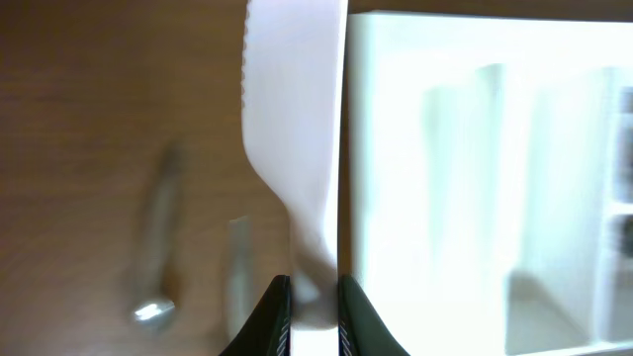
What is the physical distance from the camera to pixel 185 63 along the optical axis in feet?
0.68

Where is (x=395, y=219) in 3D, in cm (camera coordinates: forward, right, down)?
(23.7, 5.7, 3.0)

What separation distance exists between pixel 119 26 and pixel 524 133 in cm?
29.2

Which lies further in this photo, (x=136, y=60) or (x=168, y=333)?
(x=168, y=333)

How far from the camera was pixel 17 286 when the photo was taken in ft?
0.68

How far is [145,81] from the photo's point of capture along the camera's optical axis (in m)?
0.20

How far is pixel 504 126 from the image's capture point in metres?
0.24

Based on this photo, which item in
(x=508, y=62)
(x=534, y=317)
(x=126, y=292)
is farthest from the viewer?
(x=534, y=317)

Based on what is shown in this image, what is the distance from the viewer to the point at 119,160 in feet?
0.68

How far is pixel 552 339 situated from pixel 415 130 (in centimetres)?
18.0

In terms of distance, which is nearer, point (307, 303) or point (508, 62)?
point (307, 303)

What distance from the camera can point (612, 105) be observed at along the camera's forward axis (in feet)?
0.68

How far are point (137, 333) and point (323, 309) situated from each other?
0.19m

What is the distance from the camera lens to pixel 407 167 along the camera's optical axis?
0.764 ft

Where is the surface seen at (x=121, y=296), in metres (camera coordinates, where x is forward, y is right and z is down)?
(0.217, -0.134, 0.080)

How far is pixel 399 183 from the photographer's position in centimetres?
23.4

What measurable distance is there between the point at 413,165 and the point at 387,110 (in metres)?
0.04

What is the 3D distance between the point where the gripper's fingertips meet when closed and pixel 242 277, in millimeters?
148

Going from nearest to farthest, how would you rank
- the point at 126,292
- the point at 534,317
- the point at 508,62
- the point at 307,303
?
1. the point at 307,303
2. the point at 508,62
3. the point at 126,292
4. the point at 534,317

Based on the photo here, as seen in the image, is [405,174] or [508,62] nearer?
[508,62]

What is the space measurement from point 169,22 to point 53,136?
103 mm

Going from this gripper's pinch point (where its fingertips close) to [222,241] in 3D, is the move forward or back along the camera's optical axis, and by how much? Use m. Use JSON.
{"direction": "forward", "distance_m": 0.129}

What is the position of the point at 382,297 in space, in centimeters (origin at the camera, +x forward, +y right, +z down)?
(24.3, 4.9, 9.0)

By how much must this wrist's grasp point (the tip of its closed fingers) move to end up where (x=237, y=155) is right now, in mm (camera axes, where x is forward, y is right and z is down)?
(123, -53, -49)

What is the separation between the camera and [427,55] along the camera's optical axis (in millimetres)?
181

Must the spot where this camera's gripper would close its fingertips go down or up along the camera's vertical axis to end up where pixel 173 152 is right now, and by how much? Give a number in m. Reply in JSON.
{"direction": "up", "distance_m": 0.051}

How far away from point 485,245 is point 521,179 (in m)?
0.06
